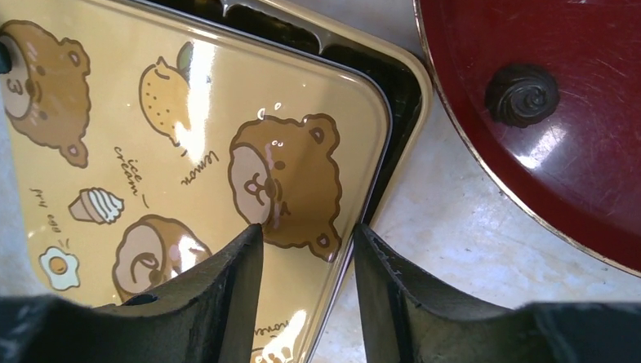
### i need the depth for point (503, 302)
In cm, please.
20.5 cm

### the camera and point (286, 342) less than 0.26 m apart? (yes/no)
yes

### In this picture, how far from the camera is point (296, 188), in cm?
14.3 cm

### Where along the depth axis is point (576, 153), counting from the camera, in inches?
6.5 in

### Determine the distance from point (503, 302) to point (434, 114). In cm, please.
11.7 cm

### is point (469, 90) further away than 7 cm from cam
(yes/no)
yes

